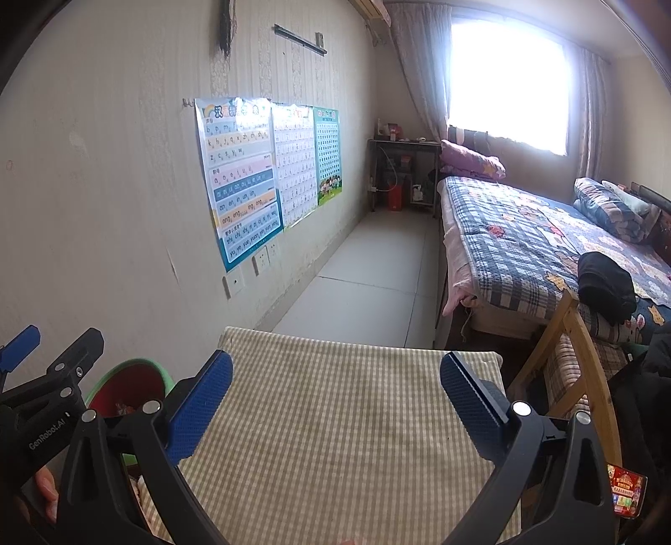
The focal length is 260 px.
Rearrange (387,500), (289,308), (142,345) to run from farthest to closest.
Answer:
(289,308) > (142,345) > (387,500)

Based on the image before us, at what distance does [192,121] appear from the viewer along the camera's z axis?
54.2 centimetres

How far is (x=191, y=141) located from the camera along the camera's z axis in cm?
56.8

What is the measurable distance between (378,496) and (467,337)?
510 millimetres

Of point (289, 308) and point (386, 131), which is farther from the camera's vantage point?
point (386, 131)

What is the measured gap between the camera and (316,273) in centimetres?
153.8

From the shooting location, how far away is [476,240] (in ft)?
2.46

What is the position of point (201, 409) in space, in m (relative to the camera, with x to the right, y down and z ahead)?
(-0.049, 0.046, 0.076)

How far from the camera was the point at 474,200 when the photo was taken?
1205 millimetres

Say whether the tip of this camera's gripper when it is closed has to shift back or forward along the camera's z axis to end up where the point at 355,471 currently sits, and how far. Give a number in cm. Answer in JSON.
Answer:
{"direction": "forward", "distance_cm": 14.8}

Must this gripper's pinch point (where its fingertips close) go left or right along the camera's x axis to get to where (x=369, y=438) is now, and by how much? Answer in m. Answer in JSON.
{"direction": "right", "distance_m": 0.047}

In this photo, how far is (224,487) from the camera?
0.25 m

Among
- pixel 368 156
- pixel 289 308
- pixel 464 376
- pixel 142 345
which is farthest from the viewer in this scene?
pixel 368 156

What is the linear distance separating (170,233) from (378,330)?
917 mm

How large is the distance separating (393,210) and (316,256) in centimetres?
132.8

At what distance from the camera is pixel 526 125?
1813 mm

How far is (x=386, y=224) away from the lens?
86.46 inches

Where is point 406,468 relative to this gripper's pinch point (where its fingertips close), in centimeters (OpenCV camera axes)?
(9.6, 21.6, 14.5)

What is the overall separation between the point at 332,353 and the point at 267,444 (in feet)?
0.68

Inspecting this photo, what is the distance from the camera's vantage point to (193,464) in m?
0.27

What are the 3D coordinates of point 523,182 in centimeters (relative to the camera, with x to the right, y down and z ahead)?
(208.9, -112.3, 214.5)

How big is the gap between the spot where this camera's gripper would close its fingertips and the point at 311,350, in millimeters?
356

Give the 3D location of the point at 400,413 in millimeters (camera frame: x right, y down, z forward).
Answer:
(100, 200, 351)

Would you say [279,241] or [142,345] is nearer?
[142,345]

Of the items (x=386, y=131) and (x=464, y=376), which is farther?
(x=386, y=131)

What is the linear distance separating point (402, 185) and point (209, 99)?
2.20 meters

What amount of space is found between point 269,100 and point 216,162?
39.6 centimetres
